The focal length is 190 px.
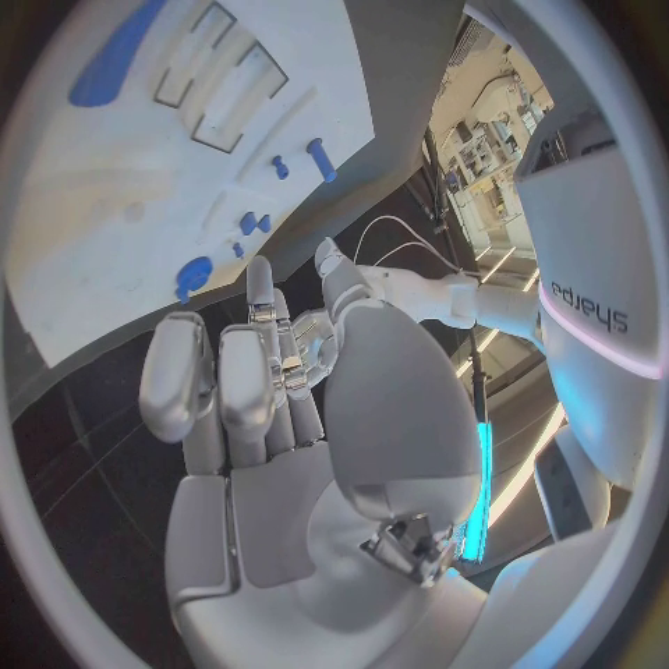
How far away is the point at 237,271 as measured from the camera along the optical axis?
382 millimetres

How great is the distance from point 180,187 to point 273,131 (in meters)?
0.096

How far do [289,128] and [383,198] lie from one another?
23.06 inches

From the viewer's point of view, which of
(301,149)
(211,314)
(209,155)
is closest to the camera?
(209,155)

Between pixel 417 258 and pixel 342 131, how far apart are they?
1.898 feet

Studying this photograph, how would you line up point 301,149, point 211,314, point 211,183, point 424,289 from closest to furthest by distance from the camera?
point 211,183 < point 301,149 < point 424,289 < point 211,314

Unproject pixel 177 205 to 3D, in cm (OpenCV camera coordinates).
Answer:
(-14.6, -10.0, 13.2)

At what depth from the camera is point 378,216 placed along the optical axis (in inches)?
25.95

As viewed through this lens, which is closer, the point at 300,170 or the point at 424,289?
the point at 300,170

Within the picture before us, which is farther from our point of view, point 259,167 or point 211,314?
point 211,314

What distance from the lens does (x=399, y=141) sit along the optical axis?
285mm

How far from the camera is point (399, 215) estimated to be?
633mm

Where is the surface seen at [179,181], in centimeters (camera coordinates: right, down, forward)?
(-13.0, -10.6, 11.3)

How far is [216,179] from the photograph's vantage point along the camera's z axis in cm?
14.4

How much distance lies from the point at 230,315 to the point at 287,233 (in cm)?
74.1

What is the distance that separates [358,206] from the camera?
0.540 meters

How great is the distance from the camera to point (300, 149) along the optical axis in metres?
0.178

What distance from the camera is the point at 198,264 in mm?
230

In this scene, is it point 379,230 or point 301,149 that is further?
point 379,230

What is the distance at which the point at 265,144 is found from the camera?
143 millimetres

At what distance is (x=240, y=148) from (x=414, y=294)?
1.157ft

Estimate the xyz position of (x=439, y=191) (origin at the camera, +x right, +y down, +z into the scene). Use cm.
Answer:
(40.6, -41.3, 53.9)

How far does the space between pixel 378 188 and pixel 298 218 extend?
0.285 meters
